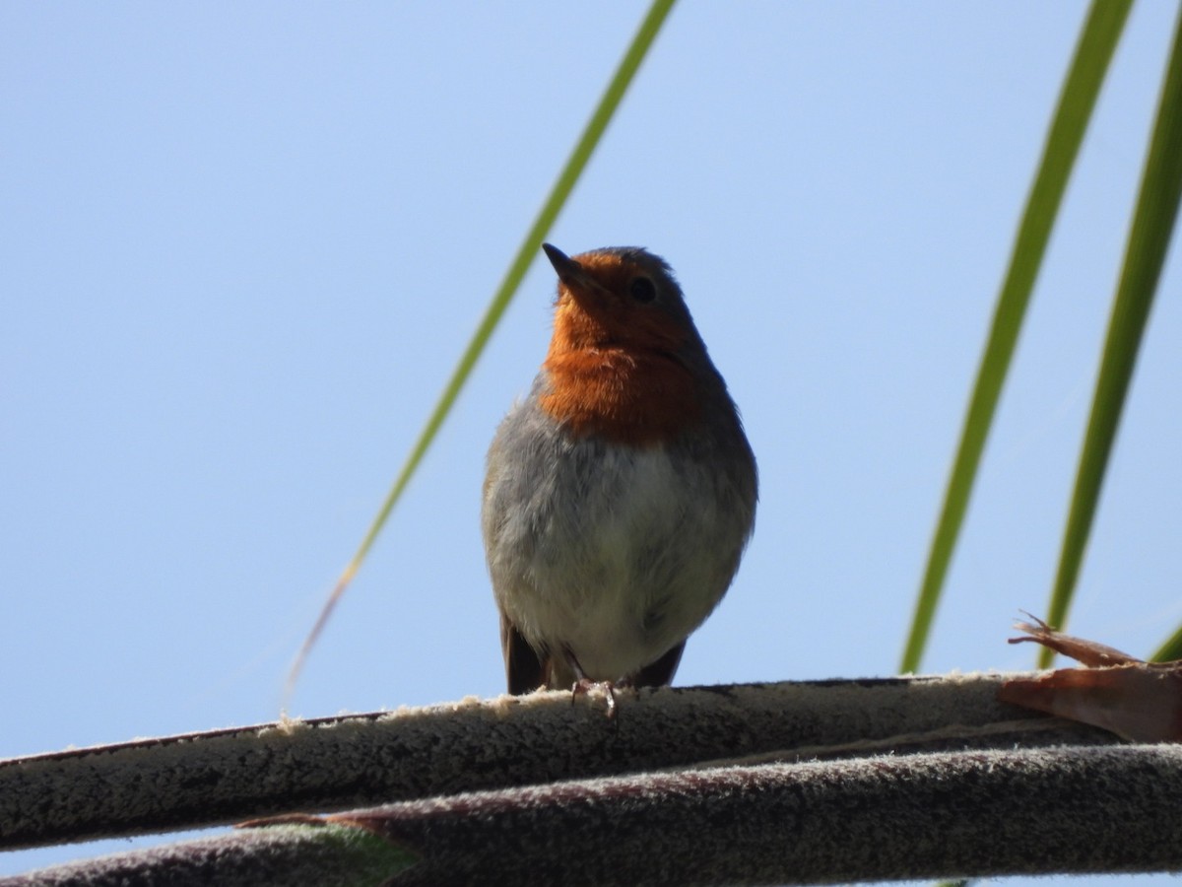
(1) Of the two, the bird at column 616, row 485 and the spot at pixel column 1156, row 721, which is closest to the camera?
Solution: spot at pixel column 1156, row 721
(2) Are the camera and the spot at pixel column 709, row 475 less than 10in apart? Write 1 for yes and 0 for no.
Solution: 0
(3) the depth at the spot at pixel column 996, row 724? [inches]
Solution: 12.5
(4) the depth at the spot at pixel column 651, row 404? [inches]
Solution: 20.9
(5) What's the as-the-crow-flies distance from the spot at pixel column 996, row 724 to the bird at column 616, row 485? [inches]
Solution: 8.2
